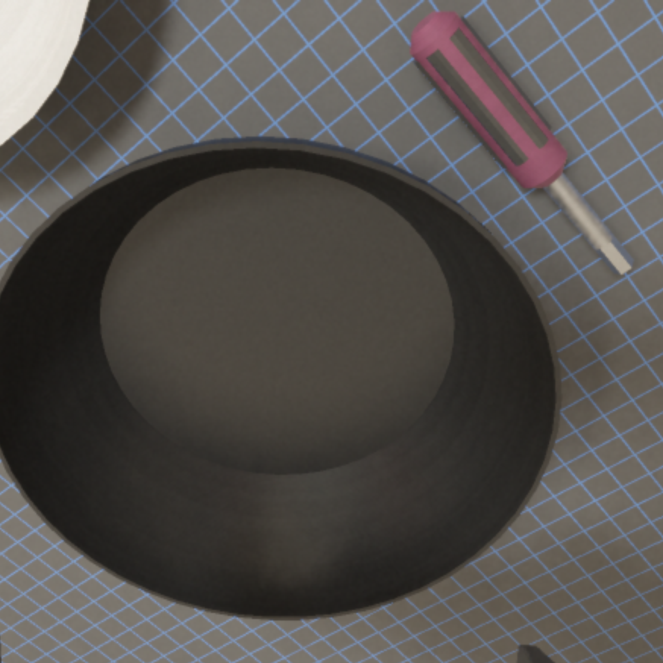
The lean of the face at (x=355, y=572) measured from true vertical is 19°.
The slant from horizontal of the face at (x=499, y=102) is 8°.
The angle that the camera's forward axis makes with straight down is 30°.
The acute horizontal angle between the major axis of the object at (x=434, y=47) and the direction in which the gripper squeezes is 45°.
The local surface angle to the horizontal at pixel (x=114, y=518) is 68°.
